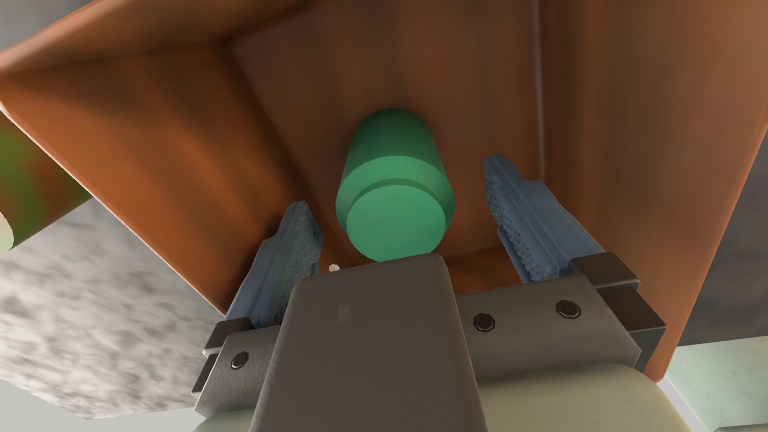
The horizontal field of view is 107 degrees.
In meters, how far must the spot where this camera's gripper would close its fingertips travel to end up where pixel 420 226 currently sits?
0.03

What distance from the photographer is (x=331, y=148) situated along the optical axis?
209 millimetres

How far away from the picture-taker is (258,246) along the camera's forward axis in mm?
148

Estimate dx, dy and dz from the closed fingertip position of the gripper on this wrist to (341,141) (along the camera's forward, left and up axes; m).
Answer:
(0.048, 0.037, 0.045)

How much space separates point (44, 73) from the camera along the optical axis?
0.08m

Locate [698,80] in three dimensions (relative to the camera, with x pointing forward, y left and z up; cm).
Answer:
(8.4, -9.1, 3.9)

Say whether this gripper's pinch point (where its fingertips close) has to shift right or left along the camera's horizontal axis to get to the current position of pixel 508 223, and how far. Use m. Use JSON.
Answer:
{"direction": "right", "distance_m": 0.046}

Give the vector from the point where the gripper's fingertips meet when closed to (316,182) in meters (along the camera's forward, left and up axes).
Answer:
(0.067, 0.059, 0.018)

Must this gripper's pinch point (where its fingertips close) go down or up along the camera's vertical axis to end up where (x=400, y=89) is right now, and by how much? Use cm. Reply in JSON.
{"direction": "up", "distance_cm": 7.3}

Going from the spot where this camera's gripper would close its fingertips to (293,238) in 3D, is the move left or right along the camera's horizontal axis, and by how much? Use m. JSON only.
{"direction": "left", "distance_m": 0.048}

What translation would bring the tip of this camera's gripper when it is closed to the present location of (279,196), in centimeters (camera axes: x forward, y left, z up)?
(2.2, 7.2, 0.4)

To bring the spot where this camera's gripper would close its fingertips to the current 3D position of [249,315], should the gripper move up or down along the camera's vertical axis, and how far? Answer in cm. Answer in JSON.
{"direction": "down", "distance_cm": 4.2}

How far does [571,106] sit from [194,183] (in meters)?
0.19

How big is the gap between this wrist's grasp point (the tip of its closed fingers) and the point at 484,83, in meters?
0.10

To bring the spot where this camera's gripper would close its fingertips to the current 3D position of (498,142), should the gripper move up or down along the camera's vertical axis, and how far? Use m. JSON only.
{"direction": "up", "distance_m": 0.044}

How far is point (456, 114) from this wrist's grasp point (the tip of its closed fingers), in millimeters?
82

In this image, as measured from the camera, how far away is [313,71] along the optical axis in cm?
18.0

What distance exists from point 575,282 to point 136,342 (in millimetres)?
483

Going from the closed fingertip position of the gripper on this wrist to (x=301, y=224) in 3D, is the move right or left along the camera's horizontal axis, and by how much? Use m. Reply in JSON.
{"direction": "left", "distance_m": 0.048}

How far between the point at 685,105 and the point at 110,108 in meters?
0.18
